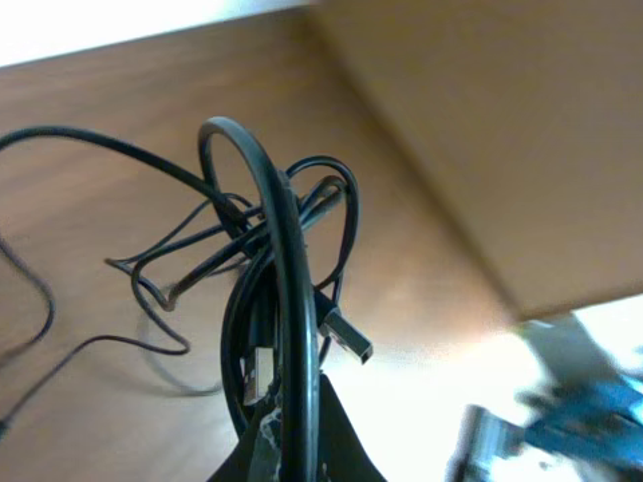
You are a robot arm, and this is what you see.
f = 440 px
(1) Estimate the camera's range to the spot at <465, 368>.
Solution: Around 74.5 cm
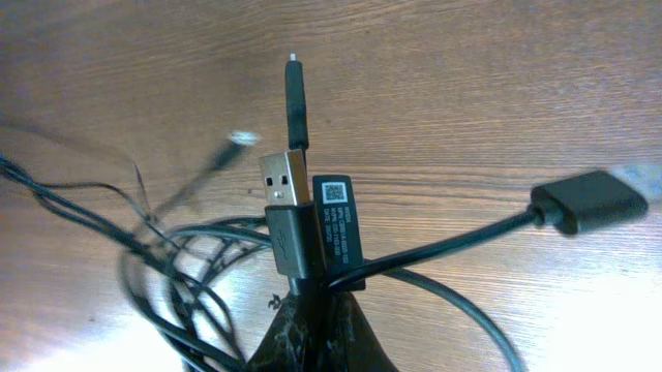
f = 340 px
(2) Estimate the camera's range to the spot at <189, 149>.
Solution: Around 41.5 cm
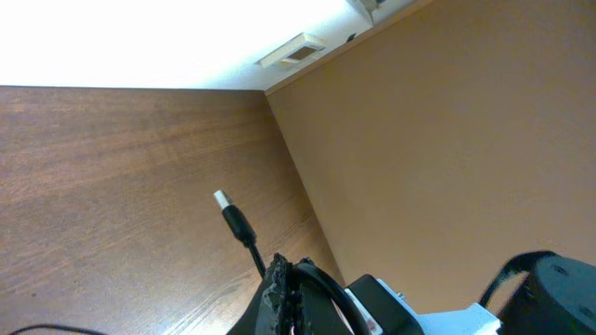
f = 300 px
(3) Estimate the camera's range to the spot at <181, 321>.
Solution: Around 47.3 cm
